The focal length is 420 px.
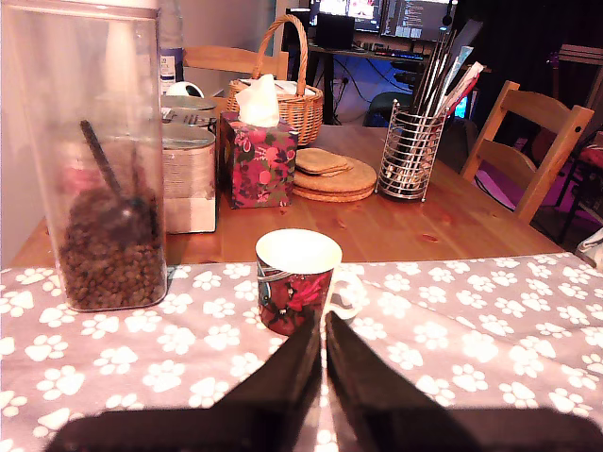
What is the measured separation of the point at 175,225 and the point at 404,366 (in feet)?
1.122

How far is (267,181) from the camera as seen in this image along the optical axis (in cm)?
64.8

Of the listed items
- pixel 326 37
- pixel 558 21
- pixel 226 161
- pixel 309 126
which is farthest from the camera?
pixel 326 37

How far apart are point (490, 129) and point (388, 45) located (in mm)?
2994

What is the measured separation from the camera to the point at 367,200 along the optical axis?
718 millimetres

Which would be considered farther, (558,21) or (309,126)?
(558,21)

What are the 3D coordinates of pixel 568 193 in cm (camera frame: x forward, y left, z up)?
(260.2, -162.9, 19.6)

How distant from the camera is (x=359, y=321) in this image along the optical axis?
43.5 centimetres

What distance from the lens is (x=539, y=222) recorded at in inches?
100.04

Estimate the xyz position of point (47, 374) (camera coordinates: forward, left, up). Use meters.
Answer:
(0.341, 0.202, -0.118)

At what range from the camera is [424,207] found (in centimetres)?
71.6

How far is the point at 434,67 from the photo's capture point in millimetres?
659

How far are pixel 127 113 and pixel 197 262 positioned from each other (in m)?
0.229

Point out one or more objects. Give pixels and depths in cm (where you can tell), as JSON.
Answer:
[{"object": "wire utensil holder", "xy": [410, 152]}, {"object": "wooden chair", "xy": [529, 142]}, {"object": "floral tissue box", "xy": [258, 166], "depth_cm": 63.1}, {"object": "cup", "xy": [293, 282], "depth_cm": 37.7}, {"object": "wicker basket", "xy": [286, 99], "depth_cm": 80.9}, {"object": "scoop", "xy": [96, 149], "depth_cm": 32.4}]

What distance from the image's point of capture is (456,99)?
67.6cm

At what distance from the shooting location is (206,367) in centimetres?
36.2

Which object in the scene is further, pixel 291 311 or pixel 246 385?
pixel 291 311

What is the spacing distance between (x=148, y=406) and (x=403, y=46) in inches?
155.84
